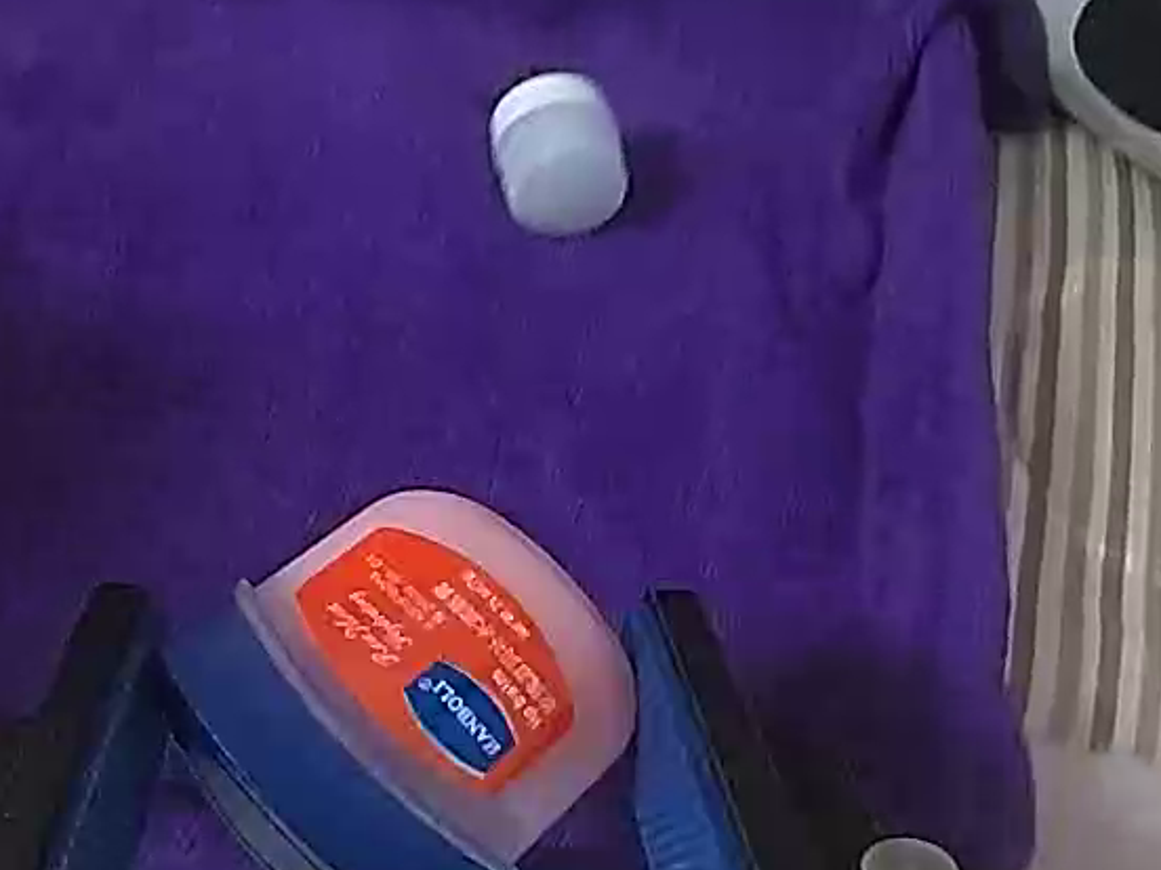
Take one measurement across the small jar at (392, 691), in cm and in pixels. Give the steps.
True size ≈ 3.2 cm
Endpoints: (286, 566), (527, 850)
Size in the image = √((527 − 286)² + (850 − 566)²) = 372 px
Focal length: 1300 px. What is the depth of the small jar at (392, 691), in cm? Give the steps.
Distance from the camera = focal length × true size / size in the image = 1300 × 3.2 / 372 = 11.2 cm
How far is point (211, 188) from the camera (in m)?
0.257
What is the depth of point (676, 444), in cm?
21.2
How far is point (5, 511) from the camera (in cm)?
21.3
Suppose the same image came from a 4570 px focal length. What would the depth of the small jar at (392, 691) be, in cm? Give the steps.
Distance from the camera = focal length × true size / size in the image = 4570 × 3.2 / 372 = 39.3 cm
